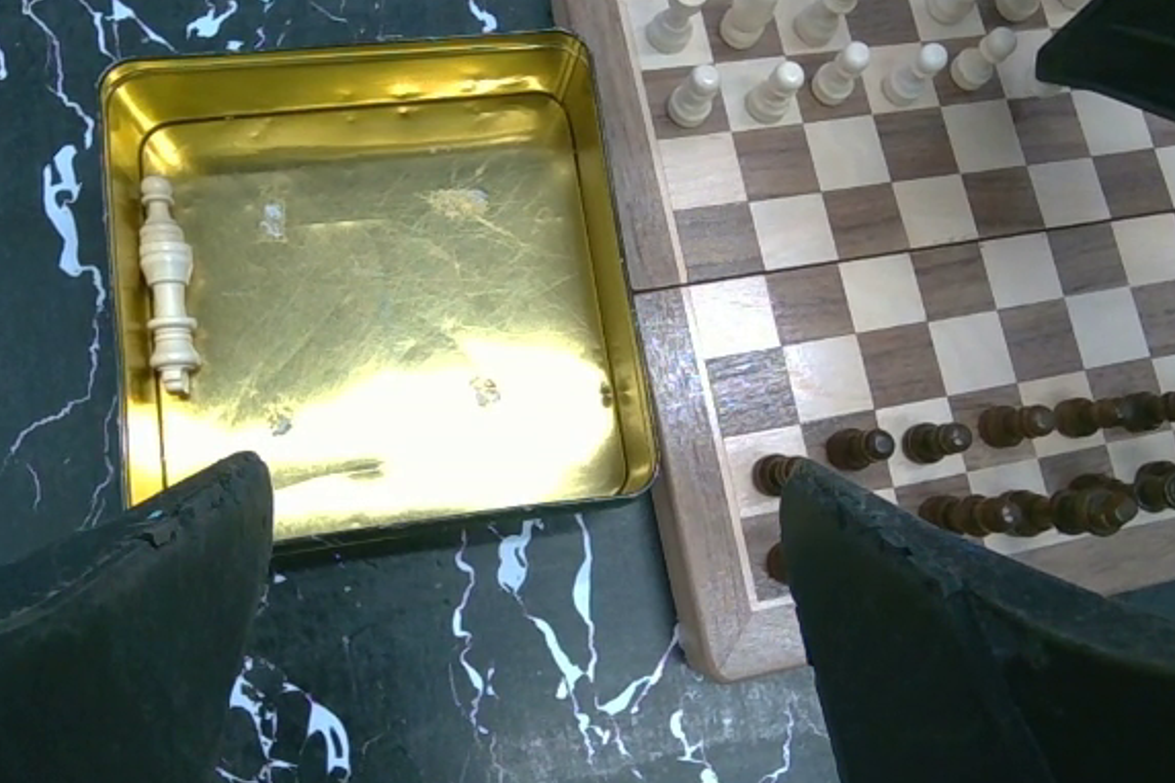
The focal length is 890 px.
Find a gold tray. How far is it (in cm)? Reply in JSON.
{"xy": [388, 169], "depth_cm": 35.0}
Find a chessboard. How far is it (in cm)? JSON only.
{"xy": [954, 255], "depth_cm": 34.9}
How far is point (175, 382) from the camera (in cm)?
31.2
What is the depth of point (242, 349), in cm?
33.0
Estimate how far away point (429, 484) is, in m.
0.329
